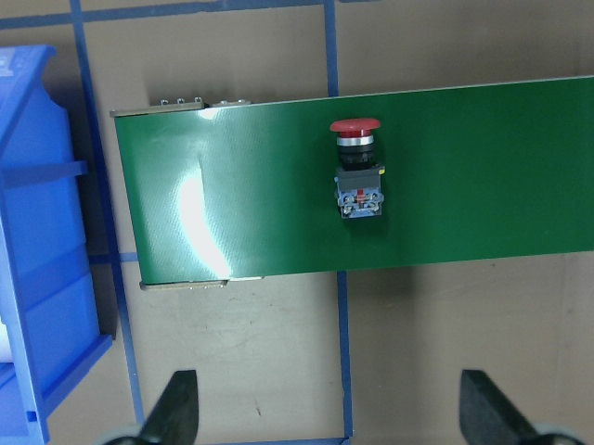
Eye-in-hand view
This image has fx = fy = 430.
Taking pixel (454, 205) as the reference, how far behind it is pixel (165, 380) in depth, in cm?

It's 11.6 cm farther away.

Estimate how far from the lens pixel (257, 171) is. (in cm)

I'd estimate 36.8 cm.

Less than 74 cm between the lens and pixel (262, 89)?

yes

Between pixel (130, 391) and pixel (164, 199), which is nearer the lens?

Looks like pixel (164, 199).

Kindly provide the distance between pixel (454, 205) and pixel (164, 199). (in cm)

My estimate is 25.1 cm.

